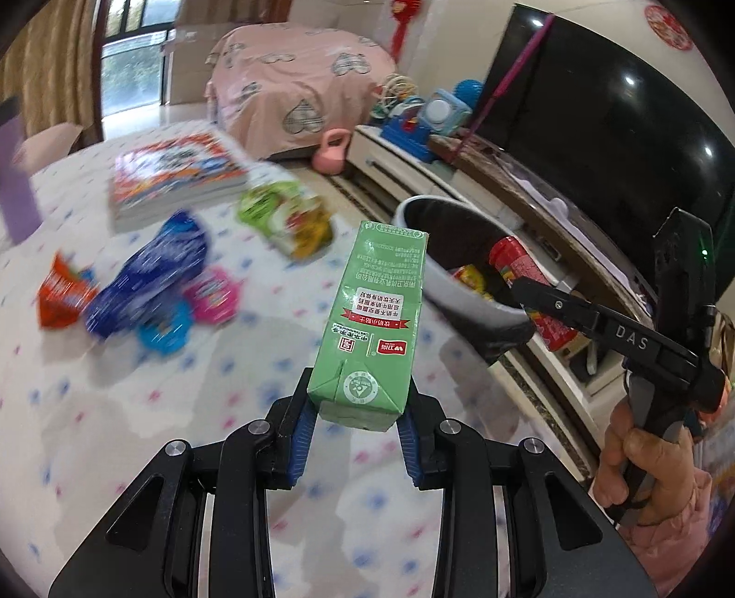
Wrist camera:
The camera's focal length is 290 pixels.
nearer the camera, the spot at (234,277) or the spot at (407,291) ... The spot at (407,291)
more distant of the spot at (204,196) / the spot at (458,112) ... The spot at (458,112)
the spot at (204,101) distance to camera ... 86.3 inches
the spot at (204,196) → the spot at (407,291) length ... 10.4 inches
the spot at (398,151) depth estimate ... 43.1 inches
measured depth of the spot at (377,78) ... 43.9 inches
